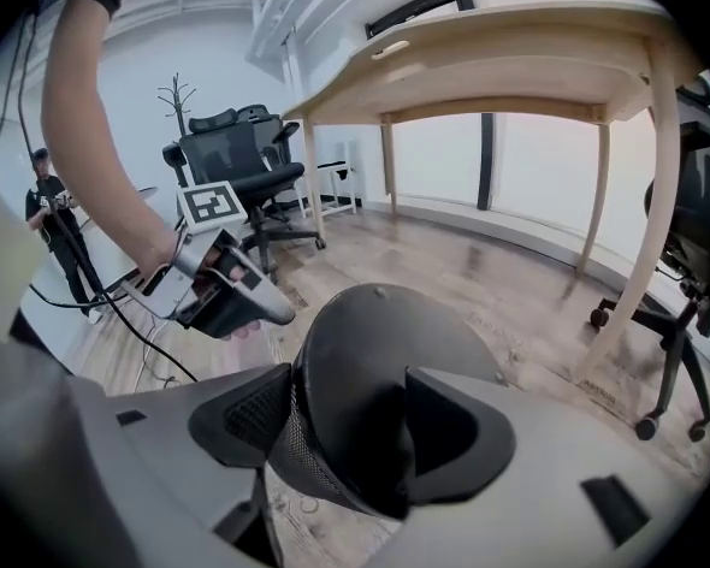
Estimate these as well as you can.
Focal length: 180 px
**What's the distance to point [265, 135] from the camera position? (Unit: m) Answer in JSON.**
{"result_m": 1.199}

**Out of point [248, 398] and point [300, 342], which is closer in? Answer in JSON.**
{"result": "point [248, 398]"}

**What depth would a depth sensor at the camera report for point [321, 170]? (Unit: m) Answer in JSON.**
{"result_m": 1.264}

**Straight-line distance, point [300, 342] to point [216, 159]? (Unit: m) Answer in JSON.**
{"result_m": 1.242}

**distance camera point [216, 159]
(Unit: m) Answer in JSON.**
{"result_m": 0.831}

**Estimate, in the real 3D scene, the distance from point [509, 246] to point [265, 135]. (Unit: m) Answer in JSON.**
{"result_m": 1.958}

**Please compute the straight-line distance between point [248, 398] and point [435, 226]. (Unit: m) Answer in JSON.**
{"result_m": 1.220}

